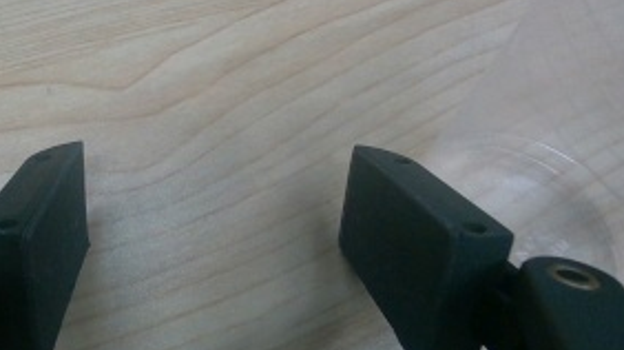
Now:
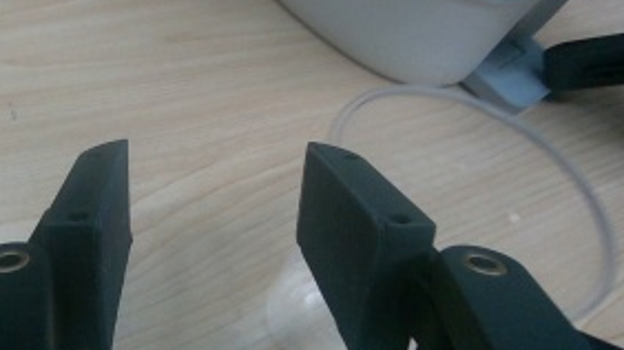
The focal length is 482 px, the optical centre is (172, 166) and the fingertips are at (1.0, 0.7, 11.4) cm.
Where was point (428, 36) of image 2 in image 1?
out of view
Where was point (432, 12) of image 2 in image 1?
out of view
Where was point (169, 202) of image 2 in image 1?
[218, 57]
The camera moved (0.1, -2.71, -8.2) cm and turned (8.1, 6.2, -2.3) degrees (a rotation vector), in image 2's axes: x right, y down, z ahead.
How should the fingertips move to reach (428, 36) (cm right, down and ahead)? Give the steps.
Same point in image 1: out of view, so can't triangulate
Estimated depth ~ 25.7 cm
Right of the camera = (x - centre x) * depth / focal length = (428 - 172) * 25.7 / 482 = 13.6 cm
Down from the camera = (y - centre y) * depth / focal length = (36 - 166) * 25.7 / 482 = -6.9 cm
Offset = (right, down, depth) - fingertips = (13.6, -6.9, 25.7) - (1.0, 0.7, 11.4) = (12.6, -7.6, 14.3) cm
Between the fingers? no
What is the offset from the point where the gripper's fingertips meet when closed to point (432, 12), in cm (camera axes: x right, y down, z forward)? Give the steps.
Same point in image 1: out of view, so can't triangulate
Estimated depth ~ 24.6 cm
Right of the camera ~ 13.4 cm
Down from the camera ~ -8.0 cm
Offset = (right, down, depth) - fingertips = (13.4, -8.0, 24.6) - (1.0, 0.7, 11.4) = (12.4, -8.7, 13.2) cm
Between the fingers? no
